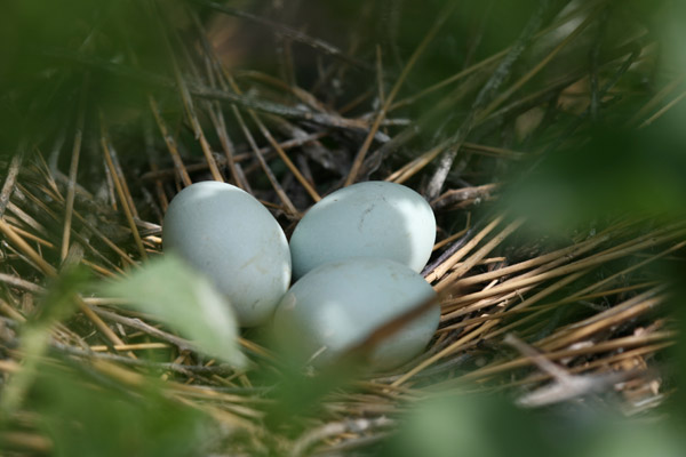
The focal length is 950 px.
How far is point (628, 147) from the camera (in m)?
0.091
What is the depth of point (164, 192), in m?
0.222
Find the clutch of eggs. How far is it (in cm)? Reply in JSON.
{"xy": [326, 259], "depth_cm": 19.4}
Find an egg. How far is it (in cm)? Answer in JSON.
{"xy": [355, 312], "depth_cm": 17.1}
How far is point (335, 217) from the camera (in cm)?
19.4
